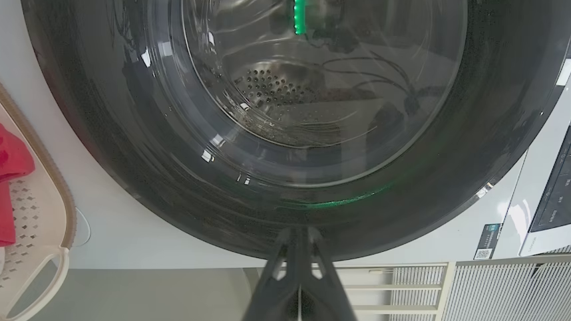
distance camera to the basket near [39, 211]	41 cm.
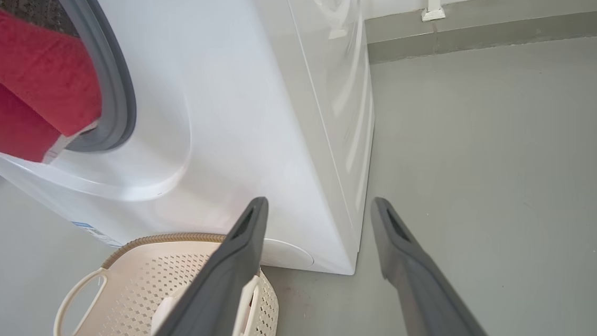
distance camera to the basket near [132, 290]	44 cm.
